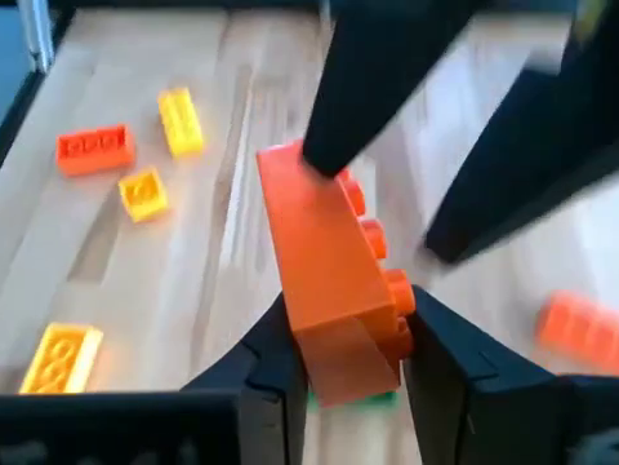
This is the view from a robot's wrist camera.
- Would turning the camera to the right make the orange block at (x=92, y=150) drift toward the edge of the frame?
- yes
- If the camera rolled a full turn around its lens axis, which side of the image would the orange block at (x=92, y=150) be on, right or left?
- left
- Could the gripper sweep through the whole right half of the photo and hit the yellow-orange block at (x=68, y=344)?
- no
